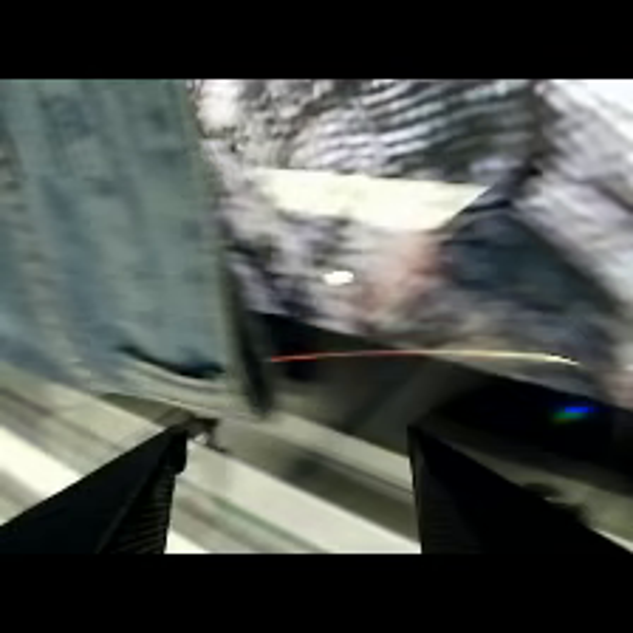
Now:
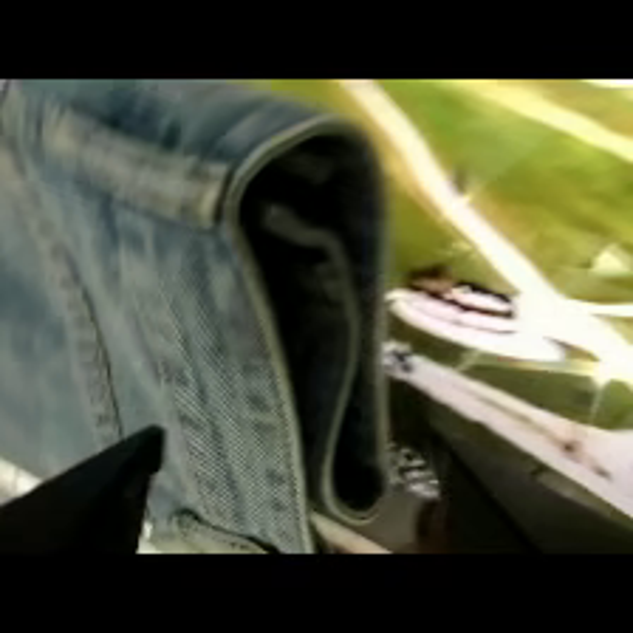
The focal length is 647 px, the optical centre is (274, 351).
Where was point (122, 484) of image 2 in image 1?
on the gripper
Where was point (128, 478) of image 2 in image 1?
on the gripper
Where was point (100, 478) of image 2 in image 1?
on the gripper
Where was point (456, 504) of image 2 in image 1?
on the gripper
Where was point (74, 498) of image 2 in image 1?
on the gripper
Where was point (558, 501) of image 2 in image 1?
on the gripper
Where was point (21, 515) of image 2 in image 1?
on the gripper
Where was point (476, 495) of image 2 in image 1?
on the gripper
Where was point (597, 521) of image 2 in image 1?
on the gripper
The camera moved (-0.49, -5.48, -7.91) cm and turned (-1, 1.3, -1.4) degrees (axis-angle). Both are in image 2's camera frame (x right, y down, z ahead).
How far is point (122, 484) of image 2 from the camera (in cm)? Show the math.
In image 1: it moves with the camera, so can't triangulate
Estimated depth ≈ 14.1 cm
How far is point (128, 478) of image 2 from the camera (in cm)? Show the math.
In image 1: it moves with the camera, so can't triangulate
Estimated depth ≈ 14.4 cm
